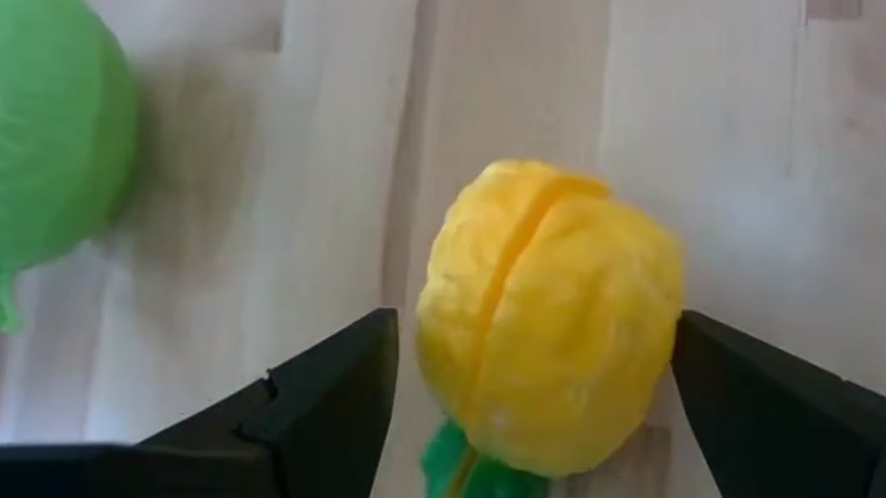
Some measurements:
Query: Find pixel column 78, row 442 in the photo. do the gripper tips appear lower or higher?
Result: higher
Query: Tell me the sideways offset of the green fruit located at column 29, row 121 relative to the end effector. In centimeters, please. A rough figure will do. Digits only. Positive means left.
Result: 11
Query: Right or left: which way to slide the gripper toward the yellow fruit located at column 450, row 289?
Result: left
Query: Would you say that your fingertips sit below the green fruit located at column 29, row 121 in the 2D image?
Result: yes
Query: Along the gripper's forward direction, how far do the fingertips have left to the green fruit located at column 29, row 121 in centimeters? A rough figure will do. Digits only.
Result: 2
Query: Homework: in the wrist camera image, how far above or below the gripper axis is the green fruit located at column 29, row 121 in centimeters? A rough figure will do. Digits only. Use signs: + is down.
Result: -4
